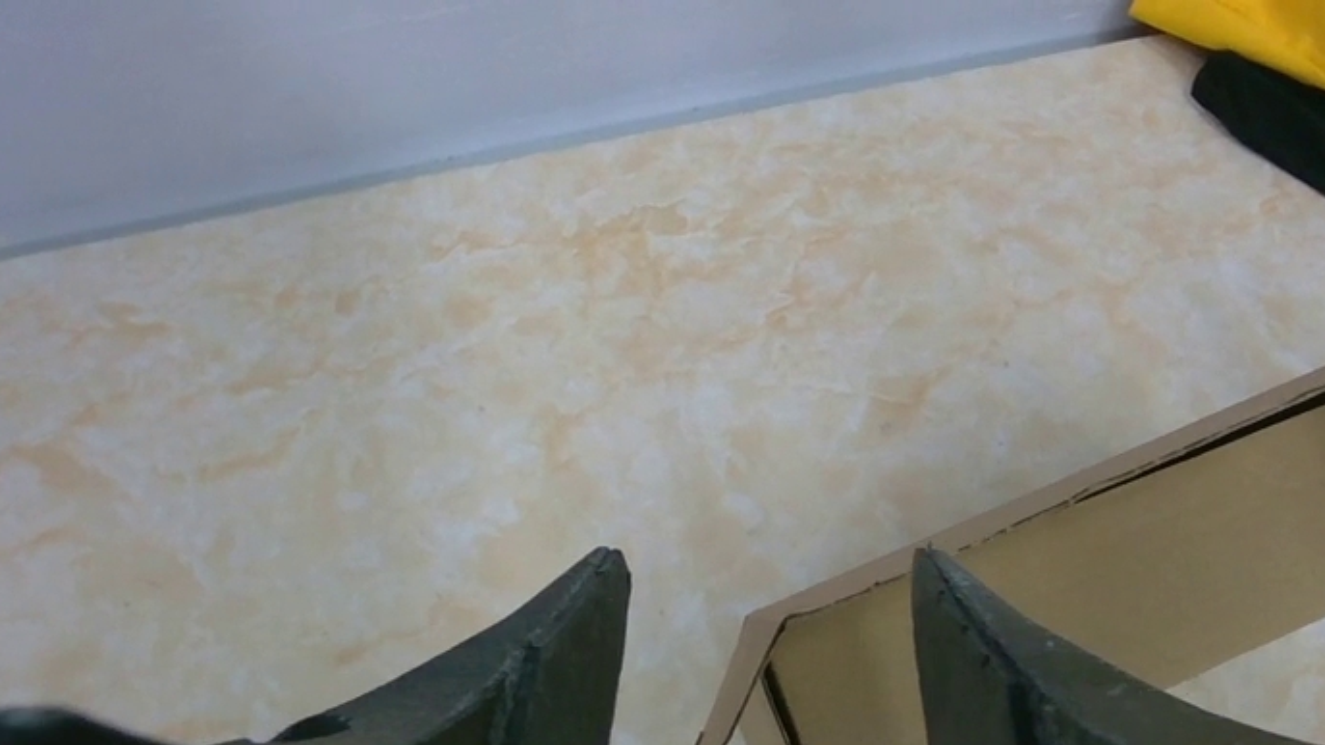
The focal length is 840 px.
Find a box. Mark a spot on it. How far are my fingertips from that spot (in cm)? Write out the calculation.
Where the fingertips would meet: at (767, 572), depth ≈ 14.9 cm
Box: at (1221, 535), depth ≈ 25.5 cm
Ahead = object depth - fingertip depth = 25.5 - 14.9 = 10.6 cm
Right of the fingertips ≈ 14.0 cm
Down from the fingertips ≈ 0.3 cm
Straight-line distance = √(ahead² + right² + down²) = √(10.6² + 14.0² + 0.3²) = 17.6 cm
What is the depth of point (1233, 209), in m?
0.561
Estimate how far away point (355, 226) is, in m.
0.531
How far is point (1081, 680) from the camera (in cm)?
8.8
